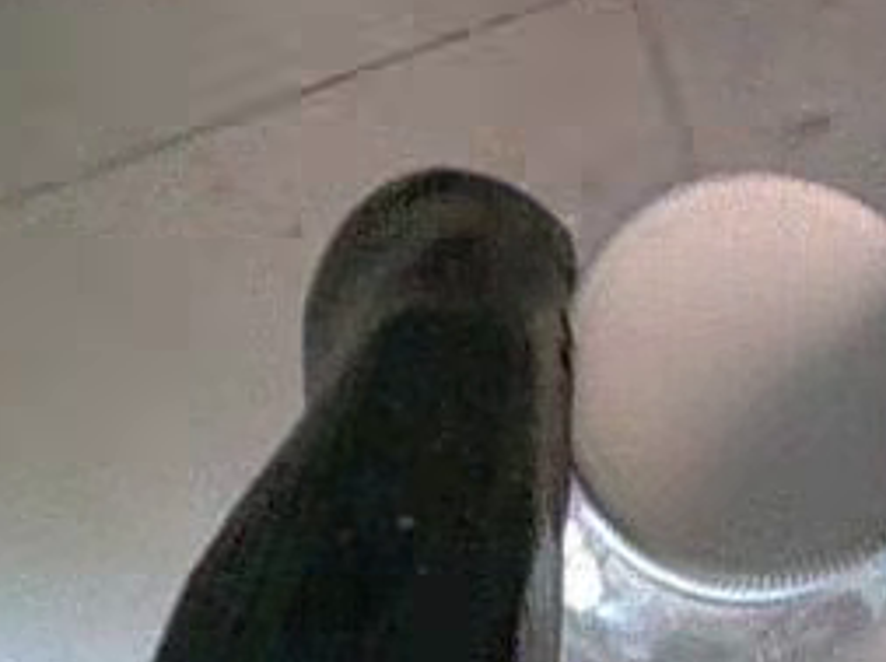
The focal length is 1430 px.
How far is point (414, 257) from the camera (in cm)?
8.7
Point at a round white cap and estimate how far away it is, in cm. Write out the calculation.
Location: (758, 355)
Edge pixels: (763, 176), (763, 579)
Apparent span = 579 - 176 = 403 px
True span ≈ 2.6 cm
Distance = focal length · true span / apparent span = 1430 · 2.6 / 403 = 9.2 cm
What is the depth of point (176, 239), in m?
0.677
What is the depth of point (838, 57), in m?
0.619
